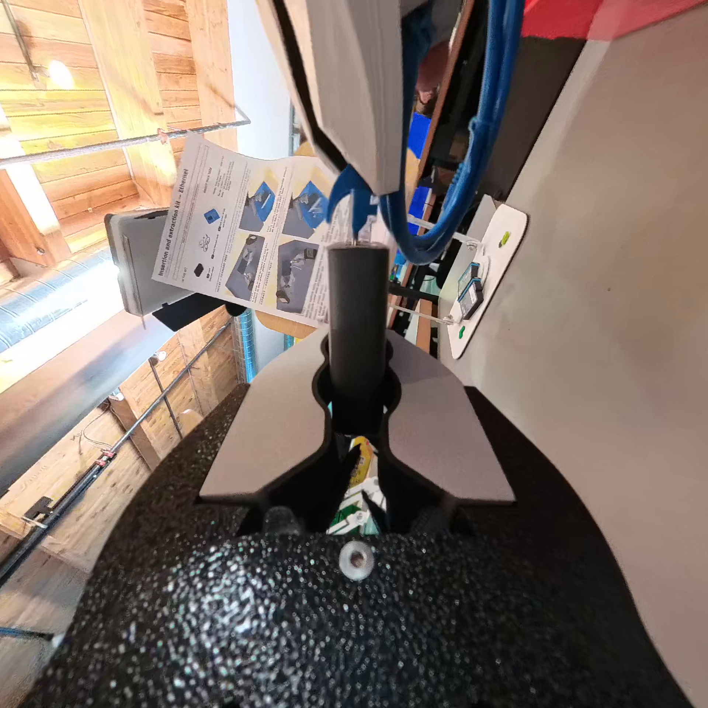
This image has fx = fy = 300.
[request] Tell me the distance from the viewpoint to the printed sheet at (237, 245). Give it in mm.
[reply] Approximately 587 millimetres.
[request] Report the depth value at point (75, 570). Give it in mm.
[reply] I'd estimate 3438 millimetres.
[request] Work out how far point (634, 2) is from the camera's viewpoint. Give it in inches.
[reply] Approximately 8.1 inches.
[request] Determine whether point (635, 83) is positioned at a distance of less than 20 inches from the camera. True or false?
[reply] true
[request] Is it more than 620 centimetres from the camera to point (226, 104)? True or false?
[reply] false
